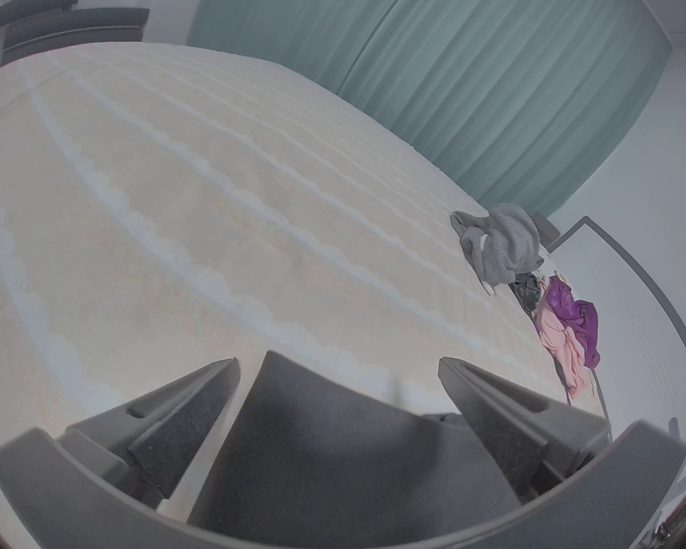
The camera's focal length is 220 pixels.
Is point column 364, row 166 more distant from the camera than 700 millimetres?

no

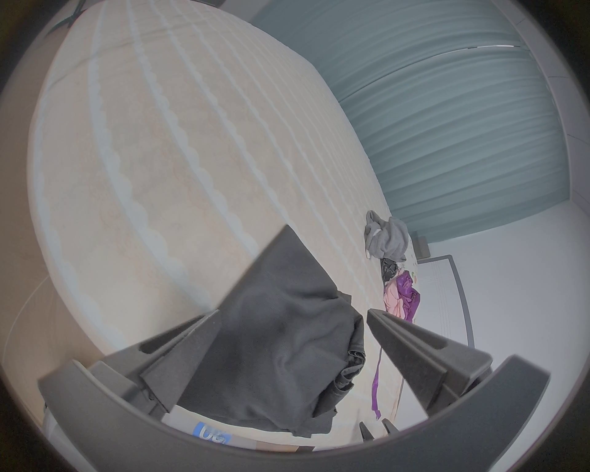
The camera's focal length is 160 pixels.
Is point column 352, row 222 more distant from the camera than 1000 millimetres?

no

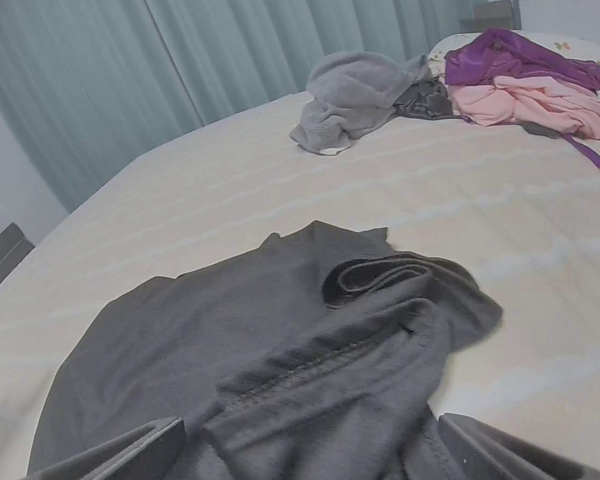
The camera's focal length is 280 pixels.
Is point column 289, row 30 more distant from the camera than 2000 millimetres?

no

